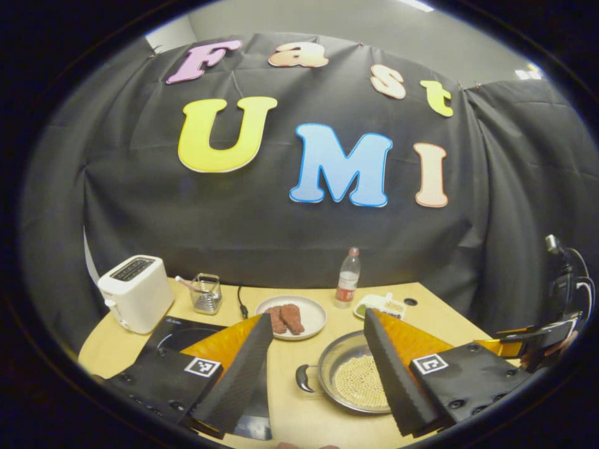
Comparing the surface at (319, 259) with the surface at (319, 132), the nearer to the camera is the surface at (319, 132).
From the viewpoint of this photo, the surface at (257, 88) is 56.9 cm away.
The scene depth at the surface at (236, 262) is 69.1 cm.
The distance between the lens and the surface at (428, 144) is 65.0 cm.
Of the surface at (173, 270) and the surface at (158, 285), the one with the larger depth is the surface at (173, 270).
